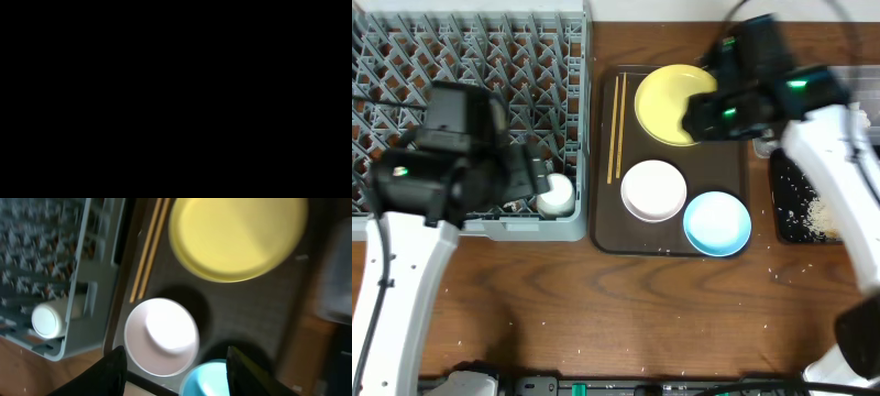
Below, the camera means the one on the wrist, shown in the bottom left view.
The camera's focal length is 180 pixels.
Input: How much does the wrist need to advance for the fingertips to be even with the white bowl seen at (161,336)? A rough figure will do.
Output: about 19 centimetres
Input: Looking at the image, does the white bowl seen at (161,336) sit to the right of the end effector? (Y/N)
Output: N
